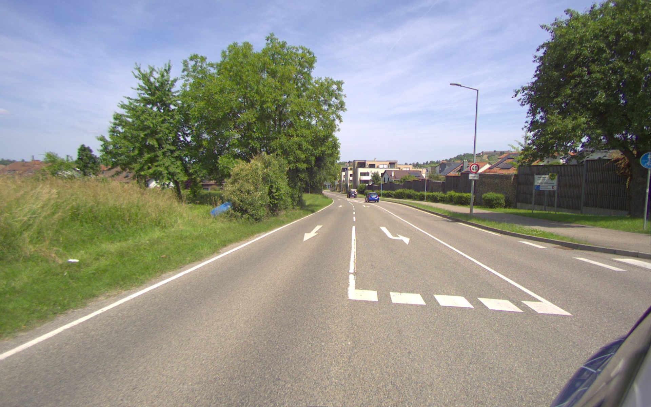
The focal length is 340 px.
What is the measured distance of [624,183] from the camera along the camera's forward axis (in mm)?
20312

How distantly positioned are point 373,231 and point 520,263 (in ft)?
19.2

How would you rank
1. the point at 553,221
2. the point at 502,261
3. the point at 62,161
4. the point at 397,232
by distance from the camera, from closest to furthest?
1. the point at 502,261
2. the point at 397,232
3. the point at 553,221
4. the point at 62,161

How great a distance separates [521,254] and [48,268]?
10.1 metres

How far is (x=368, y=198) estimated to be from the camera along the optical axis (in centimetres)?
5064

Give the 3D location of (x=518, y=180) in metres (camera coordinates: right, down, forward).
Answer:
(16.76, -1.54, 28.61)

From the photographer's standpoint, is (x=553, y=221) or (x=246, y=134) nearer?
(x=553, y=221)

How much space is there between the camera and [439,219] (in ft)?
65.4

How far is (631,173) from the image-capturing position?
1979cm

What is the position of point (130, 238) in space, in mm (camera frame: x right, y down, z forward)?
(-4442, 864, 7848)

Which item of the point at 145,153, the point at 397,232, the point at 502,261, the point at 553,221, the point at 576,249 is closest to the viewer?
the point at 502,261

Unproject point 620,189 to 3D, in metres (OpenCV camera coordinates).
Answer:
(18.27, -0.61, 20.53)

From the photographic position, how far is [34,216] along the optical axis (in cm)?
642

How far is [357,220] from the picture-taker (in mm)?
17581

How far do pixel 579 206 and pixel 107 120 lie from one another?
32621 millimetres

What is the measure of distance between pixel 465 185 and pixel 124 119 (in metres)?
40.0

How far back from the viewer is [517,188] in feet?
94.1

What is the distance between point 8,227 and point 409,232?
432 inches

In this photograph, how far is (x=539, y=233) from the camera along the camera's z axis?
12.1 metres

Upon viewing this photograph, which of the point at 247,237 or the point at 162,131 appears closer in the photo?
the point at 247,237

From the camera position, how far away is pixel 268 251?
8.32 meters

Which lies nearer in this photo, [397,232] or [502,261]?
[502,261]

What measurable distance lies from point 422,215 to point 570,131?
10.2 meters
